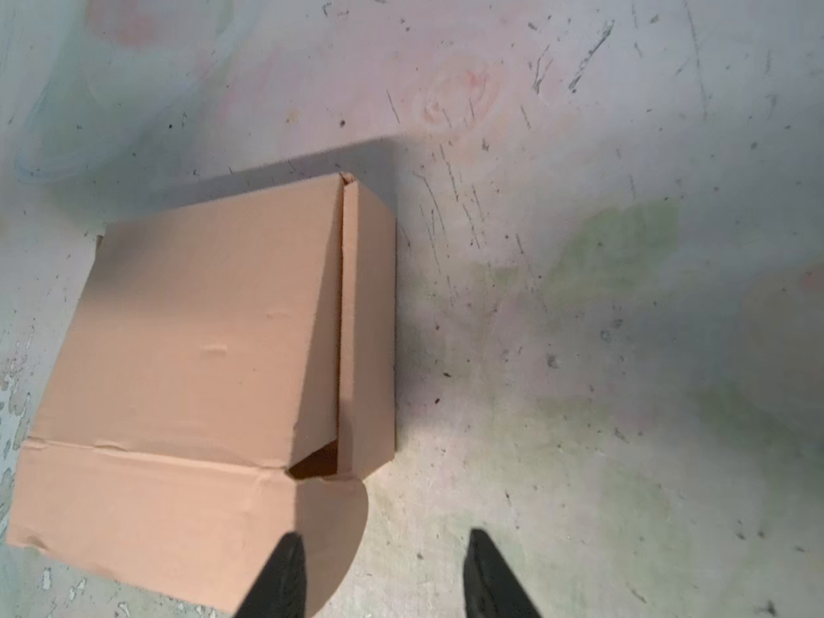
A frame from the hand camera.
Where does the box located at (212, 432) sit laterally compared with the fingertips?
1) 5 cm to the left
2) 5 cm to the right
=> 1
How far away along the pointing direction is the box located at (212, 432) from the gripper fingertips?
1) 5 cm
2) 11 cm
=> 1
